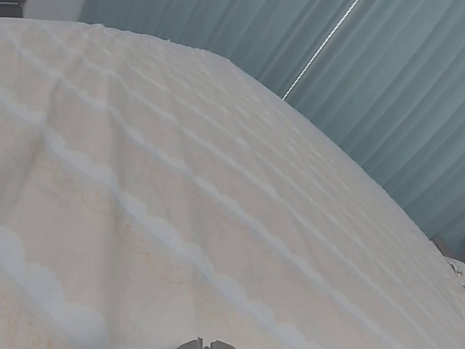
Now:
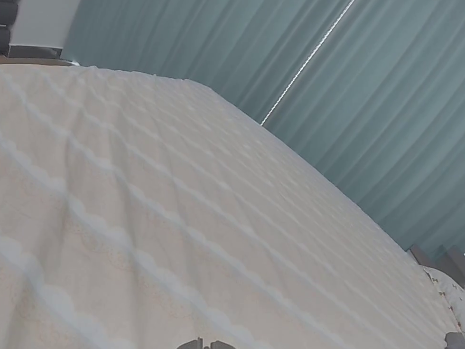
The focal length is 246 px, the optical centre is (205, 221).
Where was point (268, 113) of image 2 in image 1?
[289, 88]
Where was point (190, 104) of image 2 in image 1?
[205, 68]
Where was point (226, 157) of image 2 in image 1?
[244, 117]
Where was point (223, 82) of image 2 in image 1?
[242, 57]
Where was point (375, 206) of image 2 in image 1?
[399, 192]
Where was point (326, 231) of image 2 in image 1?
[354, 205]
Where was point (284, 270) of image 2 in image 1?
[312, 239]
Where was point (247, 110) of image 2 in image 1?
[267, 84]
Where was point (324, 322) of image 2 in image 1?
[358, 304]
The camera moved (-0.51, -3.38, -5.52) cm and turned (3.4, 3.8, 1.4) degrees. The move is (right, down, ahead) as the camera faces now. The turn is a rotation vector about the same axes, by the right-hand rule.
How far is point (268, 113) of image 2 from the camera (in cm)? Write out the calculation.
Match in image 1: (289, 88)
Lens distortion: too large to triangulate
Depth ≈ 135.3 cm
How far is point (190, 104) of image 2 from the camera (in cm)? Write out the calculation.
Match in image 1: (205, 68)
Lens distortion: too large to triangulate
Depth ≈ 66.8 cm
